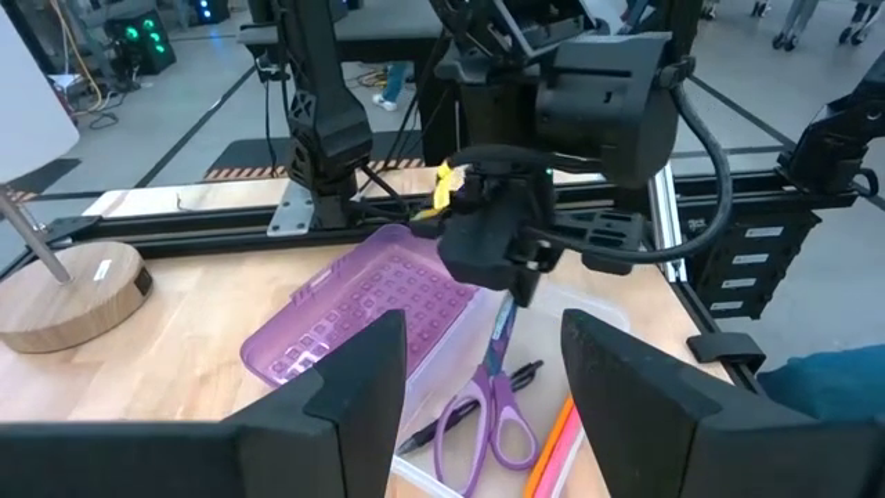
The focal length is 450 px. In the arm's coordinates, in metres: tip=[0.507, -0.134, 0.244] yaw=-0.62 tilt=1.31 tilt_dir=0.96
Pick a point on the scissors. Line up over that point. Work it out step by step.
Scissors: at (487, 389)
Going straight down, the gripper lands: below the image
Error right in the image ≈ 0.012 m
Error up in the image ≈ 0.146 m
Image right, in the arm's axes = (cos(yaw), sin(yaw)) = (cos(-0.62), sin(-0.62)) = (0.814, -0.581)
Image up, in the arm's axes = (-sin(yaw), cos(yaw)) = (0.581, 0.814)
Move = error right × image right + error up × image up = 0.012 × (0.814, -0.581) + 0.146 × (0.581, 0.814) = (0.095, 0.112) m
Goal = tip + move = (0.507, -0.134) + (0.095, 0.112) = (0.602, -0.022) m
Distance to move = √(0.095² + 0.112²) = 0.147 m
Lined up before moving (within 0.02 m)? 0.147 ≥ 0.02, so no
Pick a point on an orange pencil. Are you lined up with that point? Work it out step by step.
Orange pencil: at (535, 475)
Going straight down, the gripper lands: below the image
Error right in the image ≈ 0.042 m
Error up in the image ≈ 0.089 m
Image right, in the arm's axes = (cos(yaw), sin(yaw)) = (cos(-0.62), sin(-0.62)) = (0.814, -0.581)
Image up, in the arm's axes = (-sin(yaw), cos(yaw)) = (0.581, 0.814)
Move = error right × image right + error up × image up = 0.042 × (0.814, -0.581) + 0.089 × (0.581, 0.814) = (0.086, 0.048) m
Goal = tip + move = (0.507, -0.134) + (0.086, 0.048) = (0.593, -0.086) m
Distance to move = √(0.086² + 0.048²) = 0.098 m
Lined up (within 0.02 m)? 0.098 ≥ 0.02, so no
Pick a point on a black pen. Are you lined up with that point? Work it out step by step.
Black pen: at (523, 375)
Going straight down, the gripper lands: below the image
Error right in the image ≈ 0.044 m
Error up in the image ≈ 0.170 m
Image right, in the arm's axes = (cos(yaw), sin(yaw)) = (cos(-0.62), sin(-0.62)) = (0.814, -0.581)
Image up, in the arm's axes = (-sin(yaw), cos(yaw)) = (0.581, 0.814)
Move = error right × image right + error up × image up = 0.044 × (0.814, -0.581) + 0.170 × (0.581, 0.814) = (0.135, 0.113) m
Goal = tip + move = (0.507, -0.134) + (0.135, 0.113) = (0.642, -0.021) m
Distance to move = √(0.135² + 0.113²) = 0.176 m
Lined up (within 0.02 m)? 0.176 ≥ 0.02, so no
